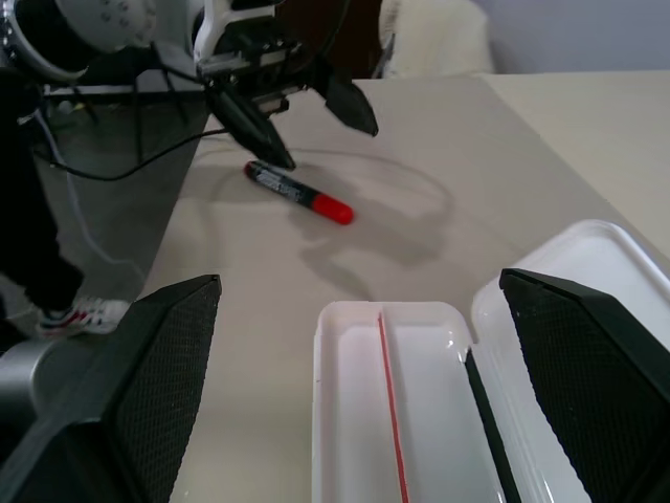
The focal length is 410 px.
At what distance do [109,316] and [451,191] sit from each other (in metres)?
1.064

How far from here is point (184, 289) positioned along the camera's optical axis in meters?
0.086

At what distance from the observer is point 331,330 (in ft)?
0.887

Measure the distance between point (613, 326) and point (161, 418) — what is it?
7.7 centimetres

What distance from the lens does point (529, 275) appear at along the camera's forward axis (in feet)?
0.310

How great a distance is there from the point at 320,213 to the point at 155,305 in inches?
11.80

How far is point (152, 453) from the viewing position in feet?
0.206

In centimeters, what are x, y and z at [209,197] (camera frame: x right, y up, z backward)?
(-11.7, 5.1, -39.8)

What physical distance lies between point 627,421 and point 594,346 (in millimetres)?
12

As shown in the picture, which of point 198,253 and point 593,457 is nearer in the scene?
point 593,457

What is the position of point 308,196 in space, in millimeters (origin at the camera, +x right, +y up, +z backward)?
(-20, 48, -370)

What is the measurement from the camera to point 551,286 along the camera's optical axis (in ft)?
0.274

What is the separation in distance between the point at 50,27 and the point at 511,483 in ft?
1.292

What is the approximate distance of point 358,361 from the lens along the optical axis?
0.258 meters

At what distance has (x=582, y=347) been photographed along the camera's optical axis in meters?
0.071

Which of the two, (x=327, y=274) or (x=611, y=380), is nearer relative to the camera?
(x=611, y=380)

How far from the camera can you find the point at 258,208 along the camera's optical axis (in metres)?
0.388

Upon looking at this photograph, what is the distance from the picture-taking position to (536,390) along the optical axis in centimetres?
8.6

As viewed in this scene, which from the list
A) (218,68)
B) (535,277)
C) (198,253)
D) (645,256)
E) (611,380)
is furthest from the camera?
(198,253)

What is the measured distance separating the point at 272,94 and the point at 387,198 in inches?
6.72

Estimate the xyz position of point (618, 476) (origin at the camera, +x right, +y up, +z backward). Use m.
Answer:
(0.045, -0.035, -0.063)

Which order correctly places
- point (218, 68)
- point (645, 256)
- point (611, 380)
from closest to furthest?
point (611, 380) → point (645, 256) → point (218, 68)

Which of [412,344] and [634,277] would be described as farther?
[412,344]
